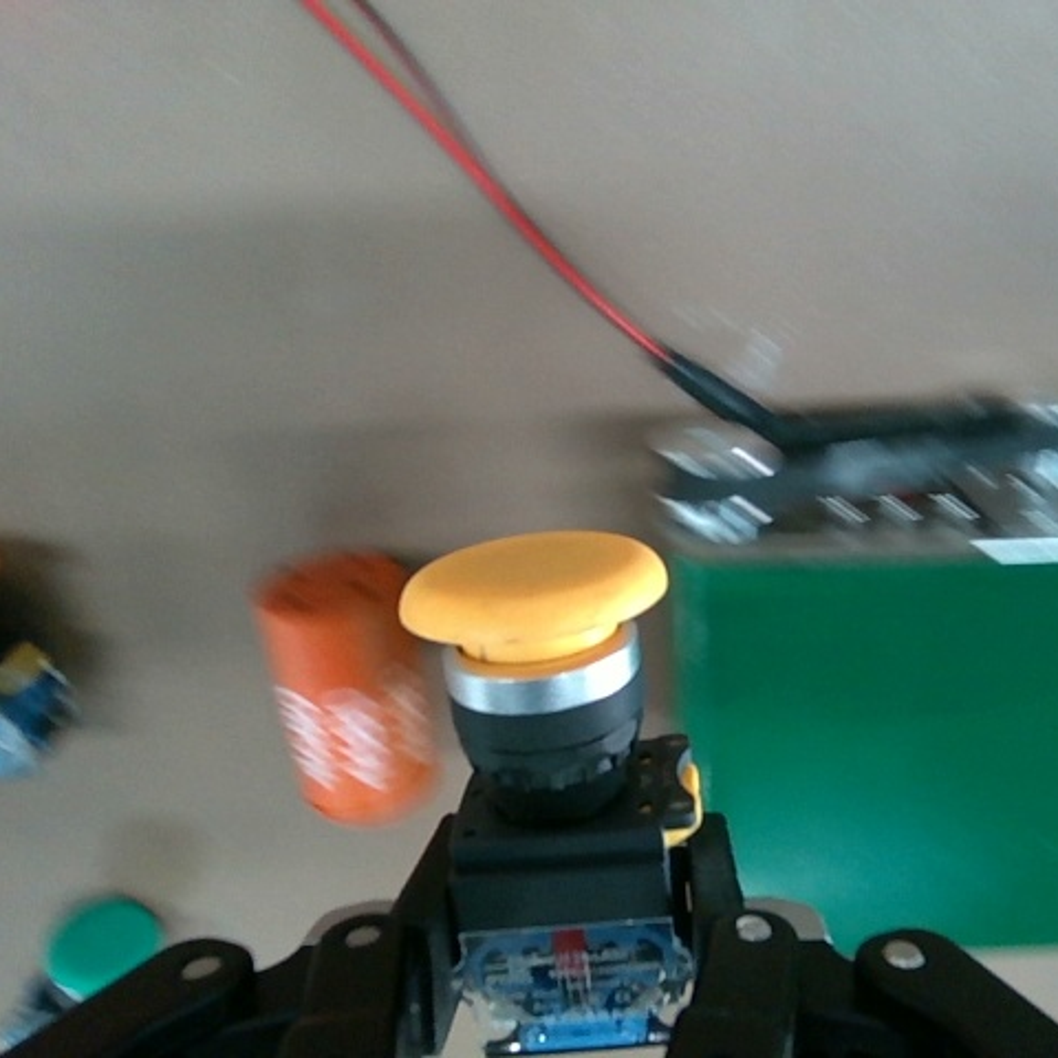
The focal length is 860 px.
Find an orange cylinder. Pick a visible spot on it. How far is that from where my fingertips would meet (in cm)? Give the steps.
Where the fingertips would meet: at (583, 861), depth ≈ 16.4 cm
Orange cylinder: at (347, 688), depth ≈ 26.1 cm
Ahead = object depth − fingertip depth = 26.1 − 16.4 = 9.7 cm
Right of the fingertips ≈ -7.9 cm
Down from the fingertips ≈ -1.6 cm
Straight-line distance = √(ahead² + right² + down²) = √(9.7² + (-7.9)² + (-1.6)²) = 12.6 cm
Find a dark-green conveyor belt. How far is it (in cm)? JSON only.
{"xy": [1006, 752], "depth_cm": 24.4}
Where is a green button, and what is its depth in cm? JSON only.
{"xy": [102, 944], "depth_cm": 33.3}
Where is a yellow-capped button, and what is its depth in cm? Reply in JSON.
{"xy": [534, 600], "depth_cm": 11.8}
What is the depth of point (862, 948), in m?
0.111
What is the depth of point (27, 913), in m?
0.354
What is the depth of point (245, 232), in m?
0.243
